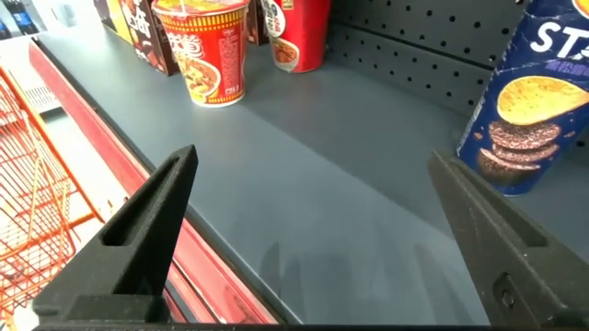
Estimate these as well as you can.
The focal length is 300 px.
I'm trying to figure out how much farther back the shelf located at (369, 184) is than the surface at (174, 200). Any idea? Answer in centimeters. Round it.
16
Find the real distance, not the image one, between the shelf located at (369, 184) and the surface at (434, 278). Answer in centimeters. Round it.
9
What's the spatial distance between the surface at (387, 19) and the surface at (235, 288)? Answer in centimeters. Round it.
31
I need to know which is nearer the camera, the surface at (235, 288) or the surface at (398, 128).
surface at (235, 288)
Which lies at a shorter distance from the camera: the surface at (544, 131) or the surface at (387, 19)?
surface at (544, 131)
How much distance separates the camera from the surface at (434, 278)? Answer in centimeters. Round it.
20
the depth at the surface at (281, 73)? Answer in centimeters. Round it.
41
